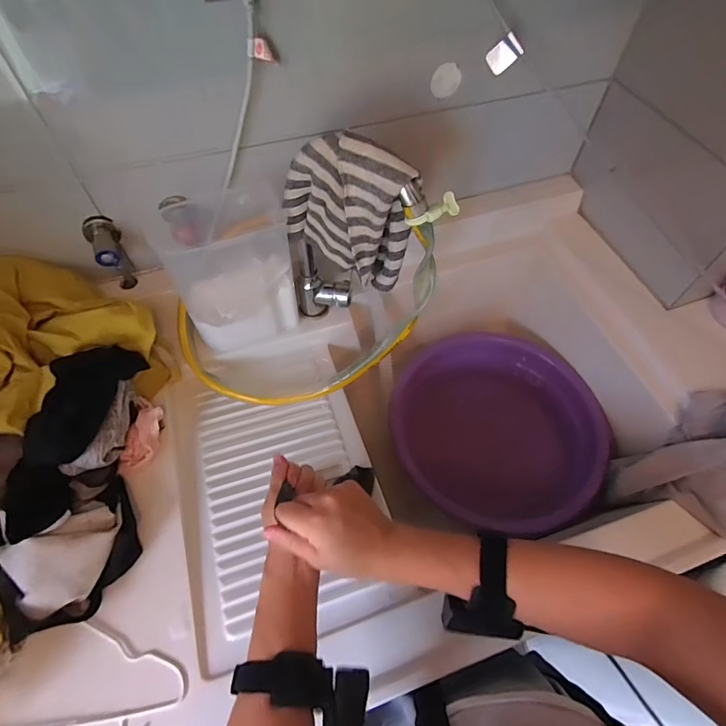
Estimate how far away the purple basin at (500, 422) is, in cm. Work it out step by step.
Edge pixels: (391, 433), (612, 433)
True span ≈ 35.6 cm
Apparent span = 612 − 391 = 221 px
Focal length ≈ 440 px
Depth = focal length × true span ÷ apparent span = 440 × 35.6 ÷ 221 = 70.9 cm
